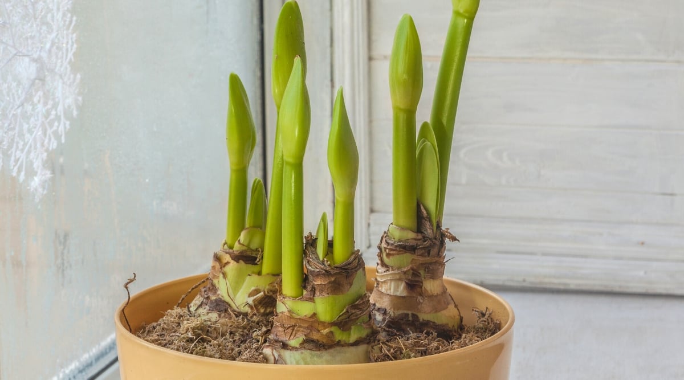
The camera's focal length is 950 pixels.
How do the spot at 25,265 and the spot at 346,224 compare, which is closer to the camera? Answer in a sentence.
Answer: The spot at 346,224 is closer.
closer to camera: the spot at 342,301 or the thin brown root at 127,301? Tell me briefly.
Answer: Closer: the spot at 342,301
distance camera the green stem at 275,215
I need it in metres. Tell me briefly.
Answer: Looks like 0.708 meters.
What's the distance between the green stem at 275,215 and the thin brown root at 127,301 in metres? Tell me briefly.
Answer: Somewhere around 0.137 meters.
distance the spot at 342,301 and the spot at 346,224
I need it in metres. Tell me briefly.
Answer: ~0.051 meters
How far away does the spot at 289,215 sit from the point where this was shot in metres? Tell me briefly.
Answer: 0.639 meters from the camera.
